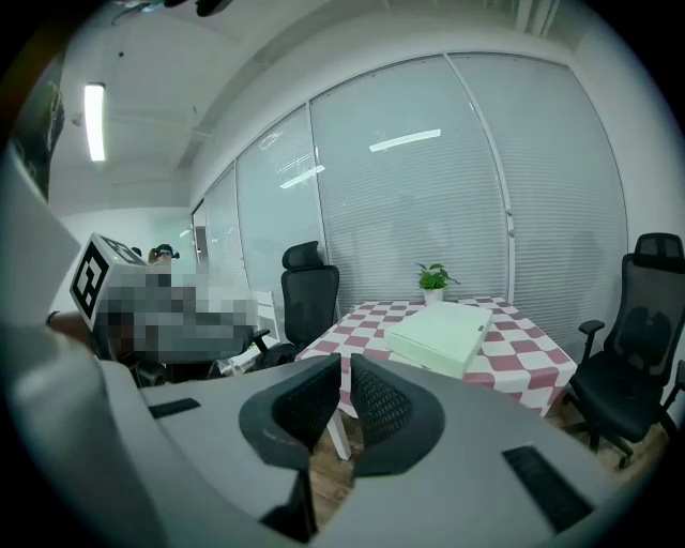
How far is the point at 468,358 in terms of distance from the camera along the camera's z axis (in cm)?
28.4

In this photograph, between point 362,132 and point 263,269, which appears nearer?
point 362,132

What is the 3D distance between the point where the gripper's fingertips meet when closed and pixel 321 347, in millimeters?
492

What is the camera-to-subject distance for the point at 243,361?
98.3cm

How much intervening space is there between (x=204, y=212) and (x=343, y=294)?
2.67 m

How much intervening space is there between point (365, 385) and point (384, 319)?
65.8cm

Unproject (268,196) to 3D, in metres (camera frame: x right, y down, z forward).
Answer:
(-0.680, -0.691, 1.289)

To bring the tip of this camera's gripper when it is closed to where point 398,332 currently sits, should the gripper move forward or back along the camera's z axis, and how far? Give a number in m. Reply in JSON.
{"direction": "forward", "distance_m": 0.347}

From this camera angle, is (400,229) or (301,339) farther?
(301,339)

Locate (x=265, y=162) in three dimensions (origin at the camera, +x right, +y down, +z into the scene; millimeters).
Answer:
(-732, -1044, 1252)

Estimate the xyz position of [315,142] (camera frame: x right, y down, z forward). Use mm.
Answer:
(-216, -974, 1003)

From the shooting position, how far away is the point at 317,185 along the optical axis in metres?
1.05

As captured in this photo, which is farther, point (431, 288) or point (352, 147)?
point (352, 147)

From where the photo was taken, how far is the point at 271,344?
4.040 feet

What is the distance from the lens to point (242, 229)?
1544 millimetres

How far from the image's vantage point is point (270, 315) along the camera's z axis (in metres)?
1.28

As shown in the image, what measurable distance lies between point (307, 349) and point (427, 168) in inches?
41.50

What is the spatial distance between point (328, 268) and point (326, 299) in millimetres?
194

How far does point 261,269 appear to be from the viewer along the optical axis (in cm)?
147.4

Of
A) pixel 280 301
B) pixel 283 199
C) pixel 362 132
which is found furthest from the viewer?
pixel 280 301

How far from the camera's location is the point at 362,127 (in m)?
0.84

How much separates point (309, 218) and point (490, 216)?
112.1 cm

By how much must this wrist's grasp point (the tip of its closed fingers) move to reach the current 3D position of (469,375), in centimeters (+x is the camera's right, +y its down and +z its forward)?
(30.1, 18.6, 17.9)

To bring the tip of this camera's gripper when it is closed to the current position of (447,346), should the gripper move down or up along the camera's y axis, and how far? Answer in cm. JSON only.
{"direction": "down", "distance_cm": 12.5}

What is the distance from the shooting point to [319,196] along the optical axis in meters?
1.05

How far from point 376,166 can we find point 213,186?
7.878ft

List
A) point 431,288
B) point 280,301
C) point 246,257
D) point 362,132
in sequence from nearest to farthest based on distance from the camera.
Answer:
point 431,288, point 362,132, point 280,301, point 246,257
